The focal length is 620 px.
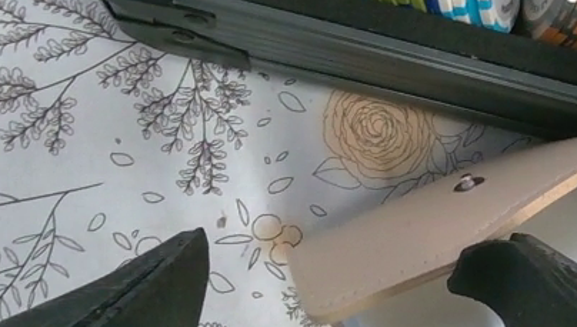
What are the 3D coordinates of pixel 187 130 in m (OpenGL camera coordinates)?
(-0.031, 0.010, -0.202)

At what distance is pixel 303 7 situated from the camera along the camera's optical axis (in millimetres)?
156

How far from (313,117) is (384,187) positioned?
3.4 cm

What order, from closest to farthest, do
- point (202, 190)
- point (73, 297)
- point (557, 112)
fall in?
point (73, 297) → point (557, 112) → point (202, 190)

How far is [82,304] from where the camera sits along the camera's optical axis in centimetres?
9.9

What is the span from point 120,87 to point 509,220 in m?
0.129

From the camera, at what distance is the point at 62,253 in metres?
0.194

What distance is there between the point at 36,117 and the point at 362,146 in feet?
0.335

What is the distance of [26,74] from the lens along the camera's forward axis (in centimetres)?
20.0

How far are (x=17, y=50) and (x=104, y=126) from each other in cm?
3.5

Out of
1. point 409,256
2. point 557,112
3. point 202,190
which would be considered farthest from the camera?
point 202,190

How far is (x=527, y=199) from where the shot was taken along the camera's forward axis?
0.128m

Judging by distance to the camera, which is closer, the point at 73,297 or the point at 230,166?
the point at 73,297

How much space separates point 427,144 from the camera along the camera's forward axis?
0.208 meters

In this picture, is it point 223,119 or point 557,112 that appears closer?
point 557,112

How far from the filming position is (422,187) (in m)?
0.192

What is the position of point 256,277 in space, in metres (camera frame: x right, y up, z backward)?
(-0.010, -0.036, -0.198)

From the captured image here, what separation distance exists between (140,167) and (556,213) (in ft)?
0.415

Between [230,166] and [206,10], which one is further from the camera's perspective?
[230,166]

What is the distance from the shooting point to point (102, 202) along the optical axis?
0.646 ft

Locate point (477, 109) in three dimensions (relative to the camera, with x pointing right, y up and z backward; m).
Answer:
(0.060, 0.017, -0.188)

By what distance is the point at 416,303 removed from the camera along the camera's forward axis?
6.32 inches

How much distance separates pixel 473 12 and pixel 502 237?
6.3cm
